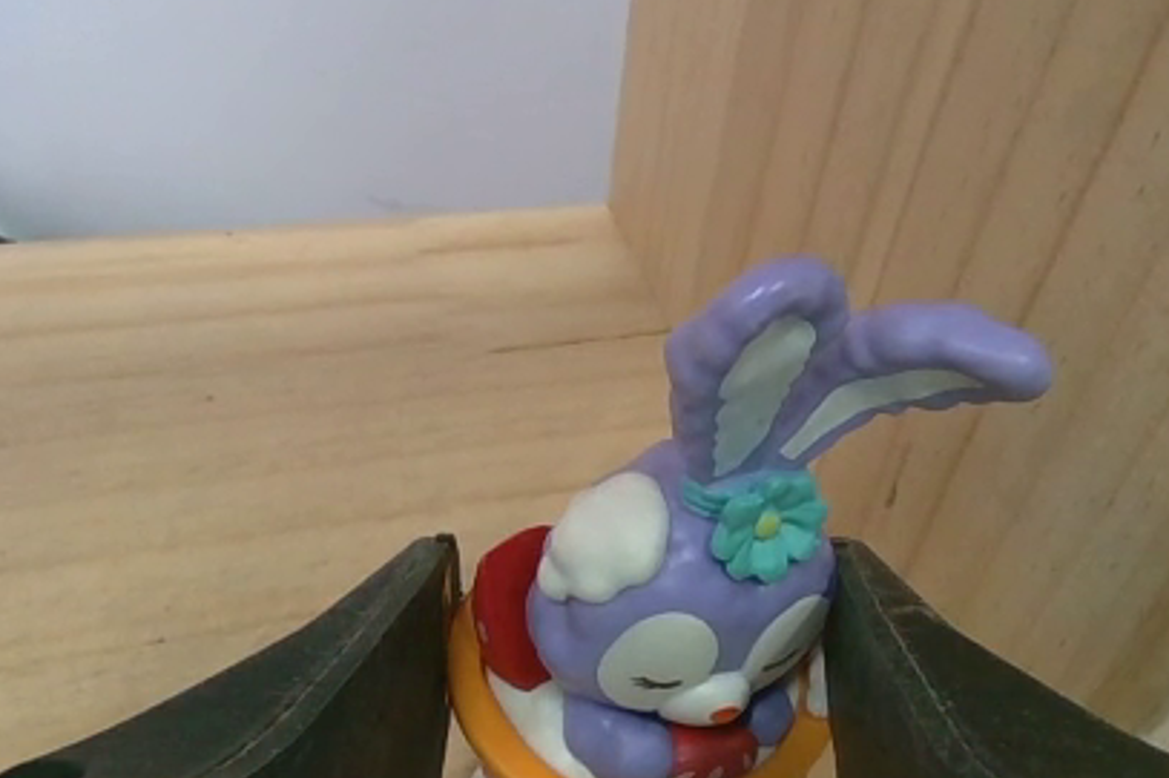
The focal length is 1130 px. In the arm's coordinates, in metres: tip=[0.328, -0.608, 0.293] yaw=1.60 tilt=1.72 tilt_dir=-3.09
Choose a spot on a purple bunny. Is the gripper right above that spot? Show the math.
Purple bunny: pixel (679, 598)
Spot straight below the gripper: (607, 775)
Error right in the image ≈ 0.001 m
Error up in the image ≈ -0.022 m, after correcting for the viewing angle (in raw pixels, the point is above the landing spot)
Image right, in the arm's axes = (cos(yaw), sin(yaw)) = (cos(1.60), sin(1.60)) = (-0.029, 1.000)
Image up, in the arm's axes = (-sin(yaw), cos(yaw)) = (-1.000, -0.029)
Move = error right × image right + error up × image up = 0.001 × (-0.029, 1.000) + (-0.022) × (-1.000, -0.029) = (0.022, 0.002) m
New position = tip + move = (0.328, -0.608) + (0.022, 0.002) = (0.350, -0.606) m
Distance to move = √(0.022² + 0.002²) = 0.022 m
Lined up (within 0.02 m)? 0.022 ≥ 0.02, so no
